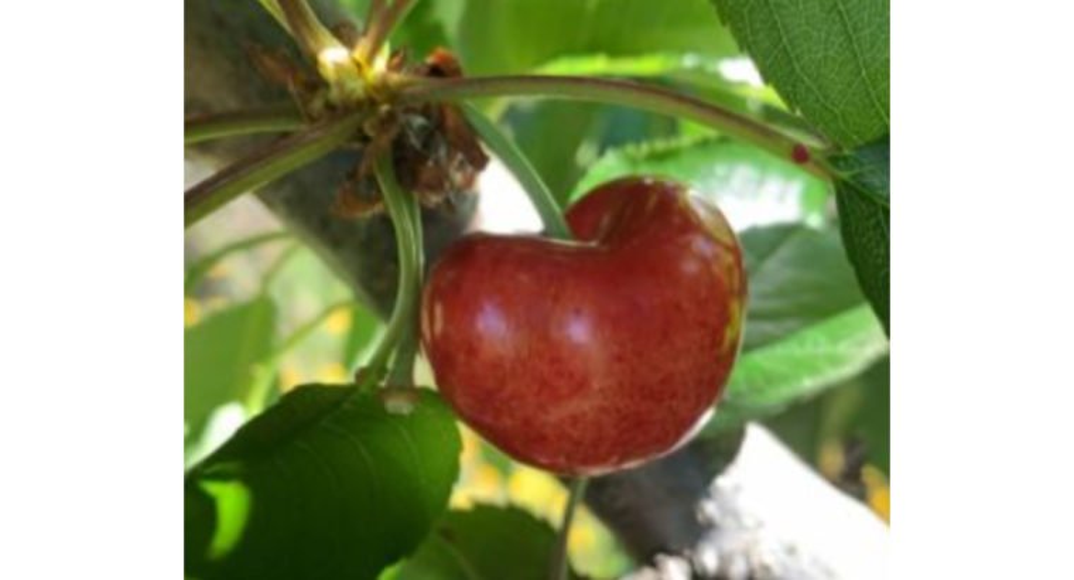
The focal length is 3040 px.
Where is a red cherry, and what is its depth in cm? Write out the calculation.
Position in the image: (591, 328)
Opposite edges: (441, 391), (741, 266)
Span in pixels = sqrt((741 - 441)**2 + (391 - 266)**2) = 325 px
True span ~ 2.5 cm
Depth = focal length * true span / span in pixels = 3040 * 2.5 / 325 = 23.4 cm
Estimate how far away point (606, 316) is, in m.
0.232
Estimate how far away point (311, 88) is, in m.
0.237
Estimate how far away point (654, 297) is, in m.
0.233
